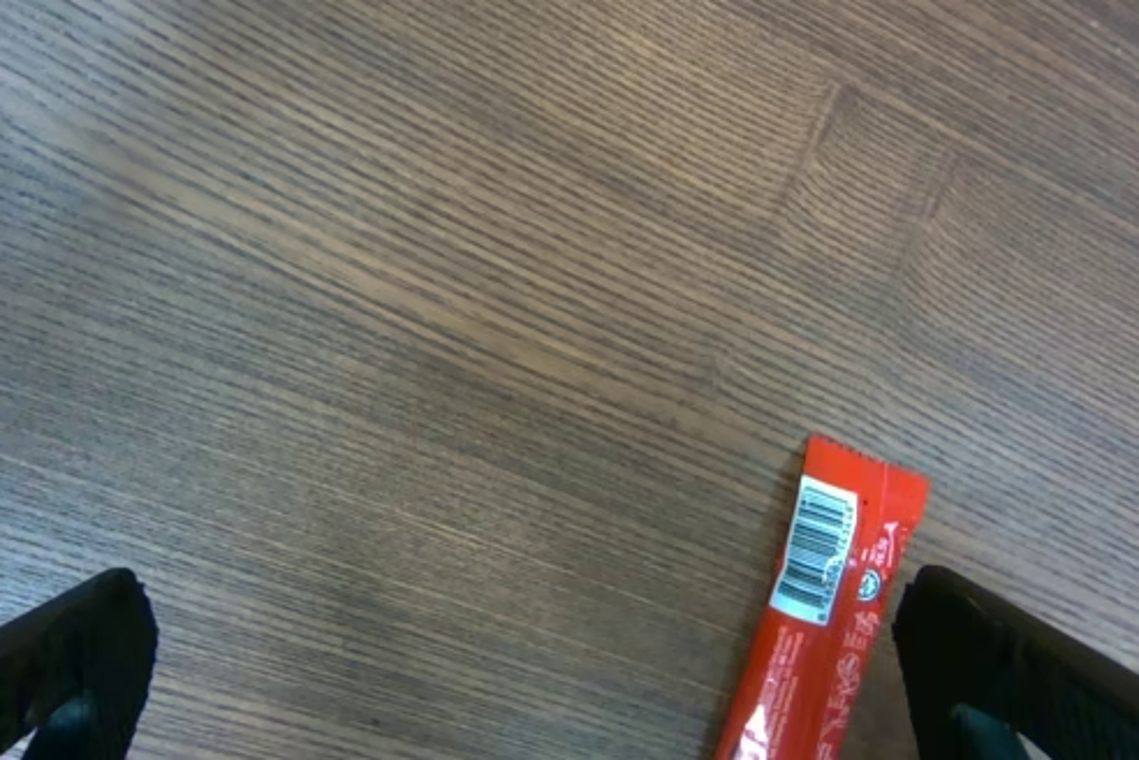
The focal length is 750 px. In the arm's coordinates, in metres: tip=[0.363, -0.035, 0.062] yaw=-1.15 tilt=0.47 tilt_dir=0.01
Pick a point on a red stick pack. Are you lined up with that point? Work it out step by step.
Red stick pack: at (860, 503)
Going straight down, the gripper lands at: (461, 486)
Error right in the picture ≈ 0.097 m
Error up in the picture ≈ -0.007 m
Picture right, in the arm's axes = (cos(yaw), sin(yaw)) = (cos(-1.15), sin(-1.15)) = (0.408, -0.913)
Picture up, in the arm's axes = (-sin(yaw), cos(yaw)) = (0.913, 0.408)
Move = error right × picture right + error up × picture up = 0.097 × (0.408, -0.913) + (-0.007) × (0.913, 0.408) = (0.033, -0.091) m
Target = tip + move = (0.363, -0.035) + (0.033, -0.091) = (0.396, -0.126) m
Distance to move = √(0.033² + (-0.091)²) = 0.097 m
Lined up (within 0.02 m)? 0.097 ≥ 0.02, so no
